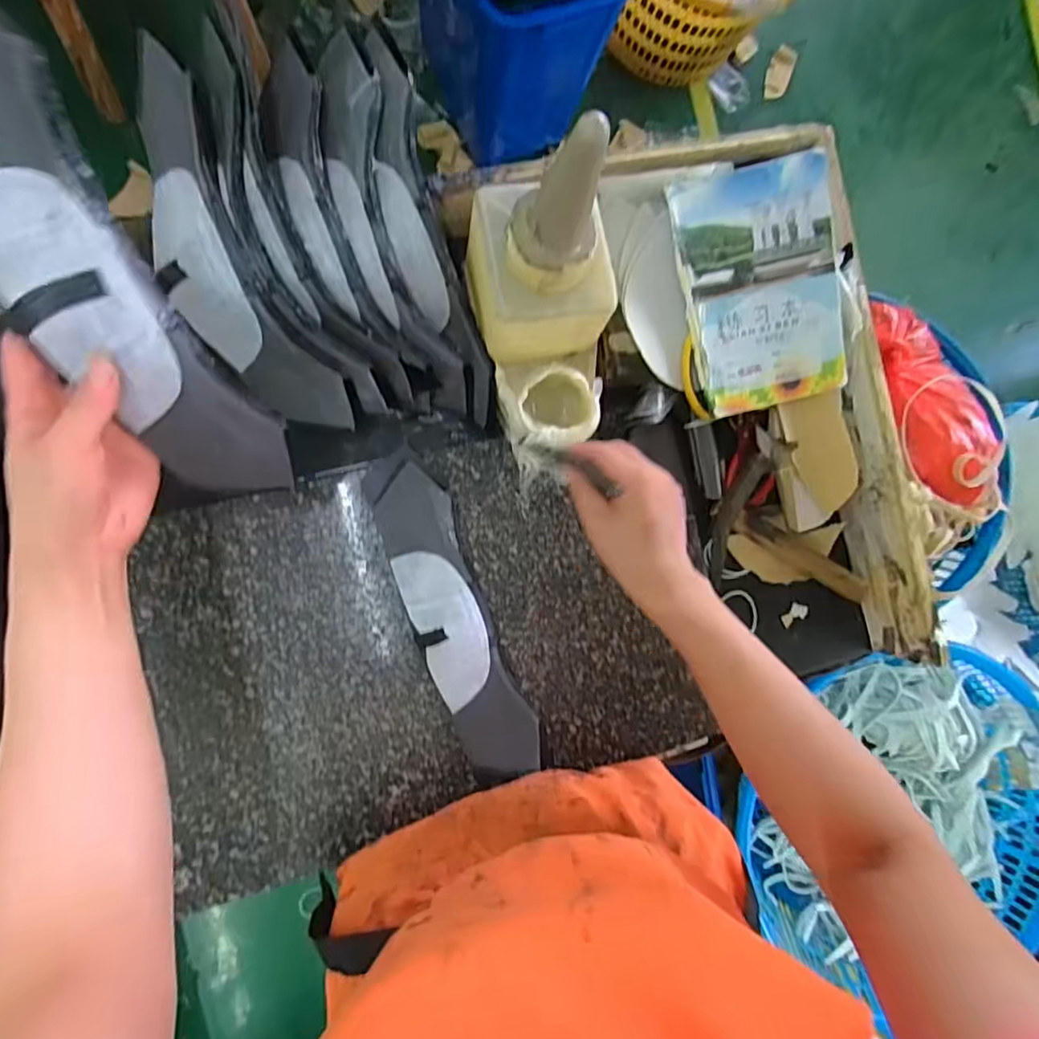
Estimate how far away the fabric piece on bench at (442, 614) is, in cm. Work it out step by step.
Endpoints: (388, 456), (516, 777)
Actual size: about 32.2 cm
Size in the image = sqrt((516 - 388)^2 + (777 - 456)^2) = 346 px
Focal length: about 590 px
Depth = focal length * actual size / size in the image = 590 * 32.2 / 346 = 54.9 cm
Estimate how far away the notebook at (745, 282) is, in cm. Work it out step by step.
Endpoints: (745, 165), (784, 402)
Actual size: about 22.4 cm
Size in the image = sqrt((784 - 745)^2 + (402 - 165)^2) = 240 px
Depth = focal length * actual size / size in the image = 590 * 22.4 / 240 = 55.1 cm
